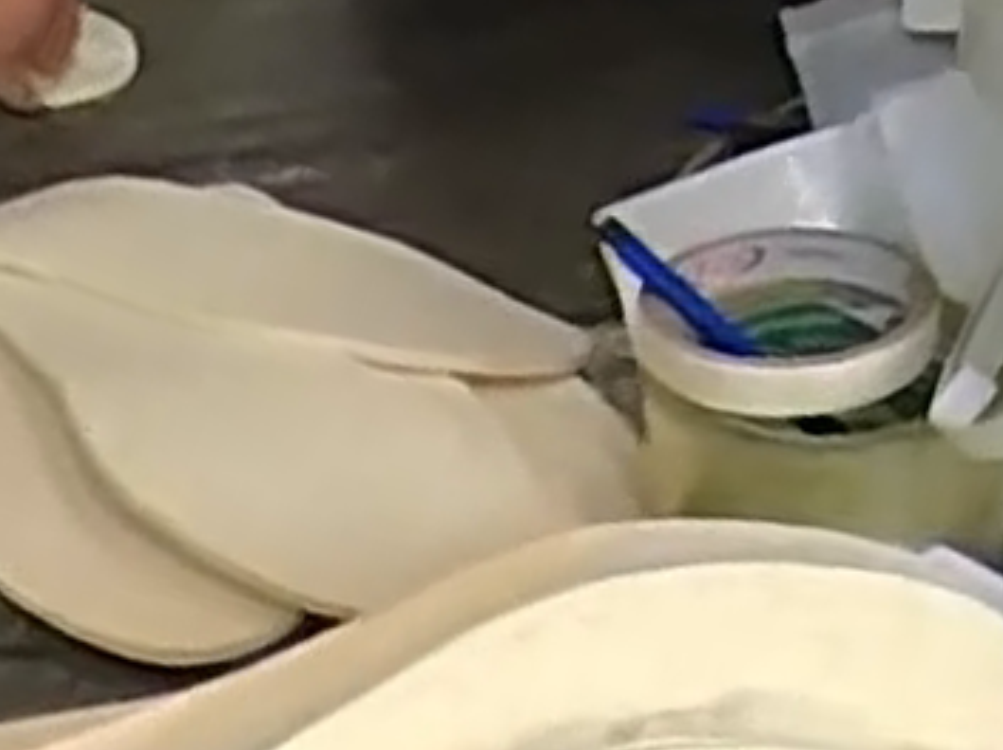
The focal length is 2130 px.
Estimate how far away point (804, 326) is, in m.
0.61
